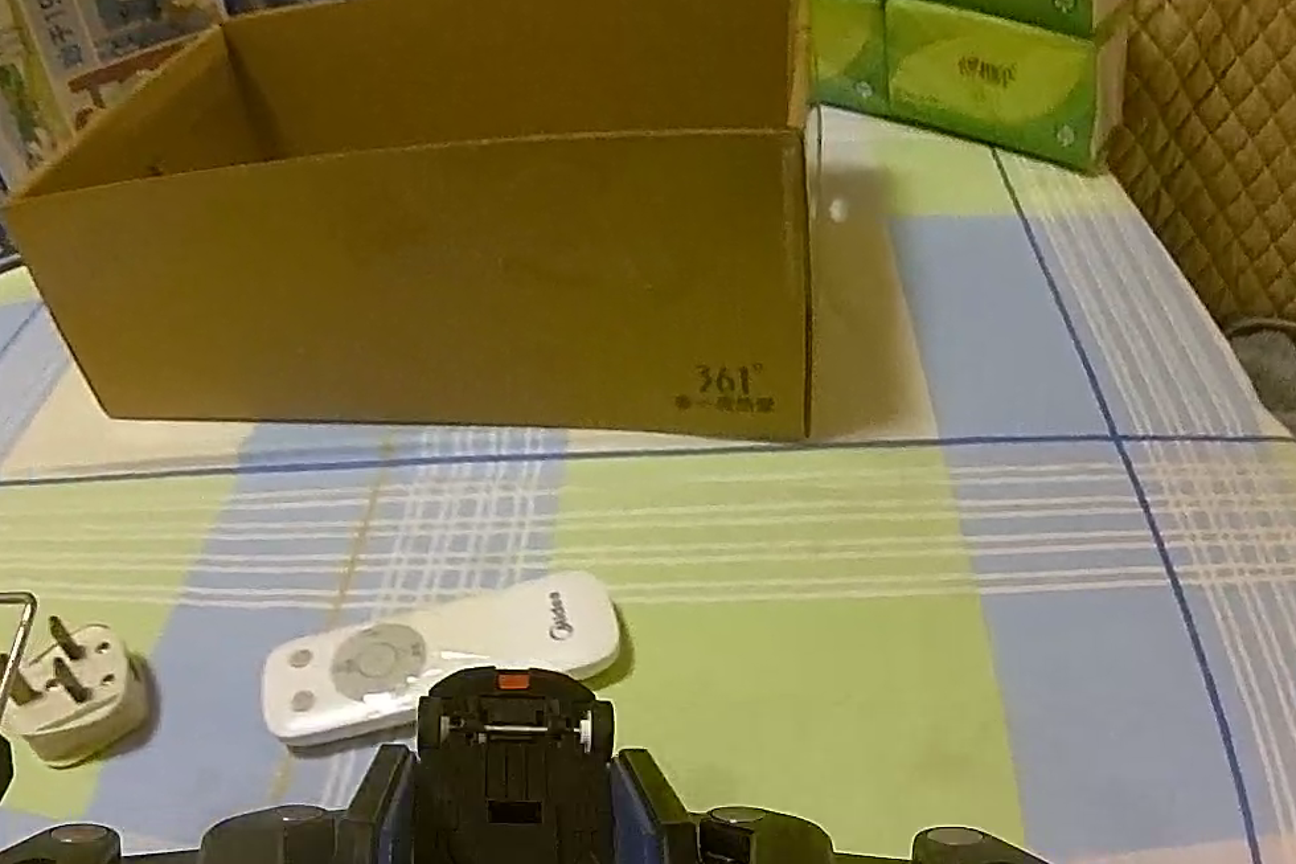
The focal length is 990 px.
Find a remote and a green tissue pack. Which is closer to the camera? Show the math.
Remote: at (351, 680), depth ≈ 30.4 cm
Green tissue pack: at (981, 77), depth ≈ 46.6 cm
Comparison: 30.4 < 46.6
Answer: remote
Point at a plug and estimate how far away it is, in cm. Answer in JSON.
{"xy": [78, 697], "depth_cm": 30.8}
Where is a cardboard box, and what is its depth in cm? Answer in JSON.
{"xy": [526, 203], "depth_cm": 31.3}
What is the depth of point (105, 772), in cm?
31.3
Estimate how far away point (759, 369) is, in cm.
34.2
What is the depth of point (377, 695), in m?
0.298
